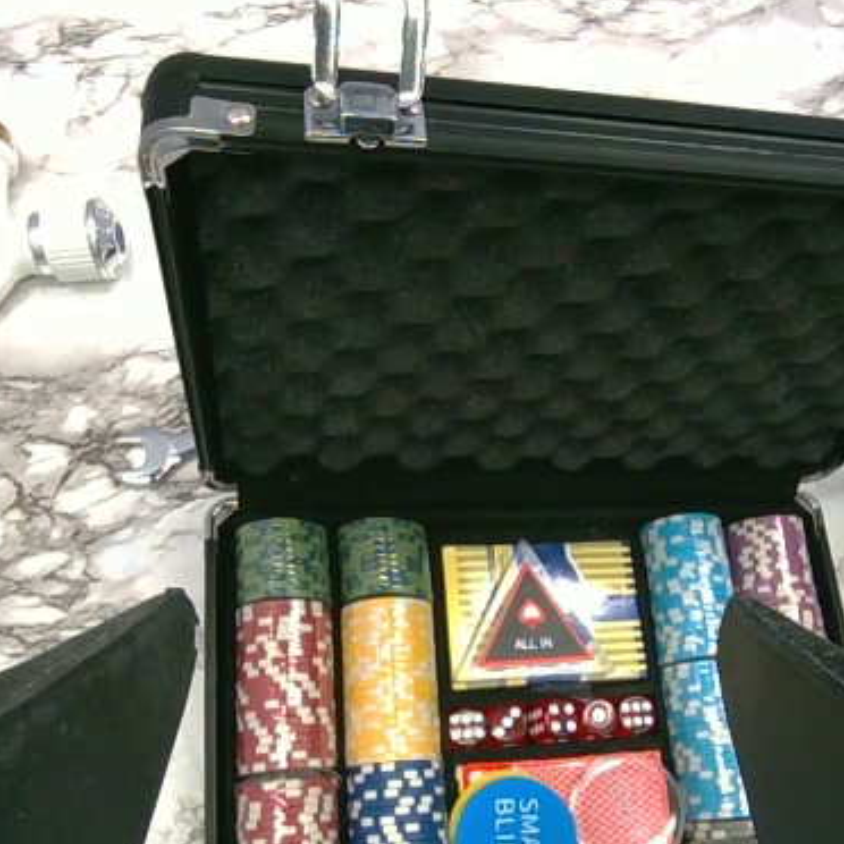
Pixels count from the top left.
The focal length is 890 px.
Query: How far ahead of your fingertips is the white pipe fitting, counting only the way the gripper faces?
[a] 0.277 m
[b] 0.734 m
[c] 0.451 m
Result: [a]
Query: Looking at this frame, how far are the fingertips from the blue disc at (518, 829)?
[a] 0.238 m
[b] 0.382 m
Result: [a]
Query: How deep is the small wrench relative to the fingertips, in the gripper's pointing direction?
[a] 0.210 m
[b] 0.108 m
Result: [a]
Query: From the jaws, how far left or right is the small wrench?
[a] 0.148 m to the left
[b] 0.148 m to the right
Result: [a]
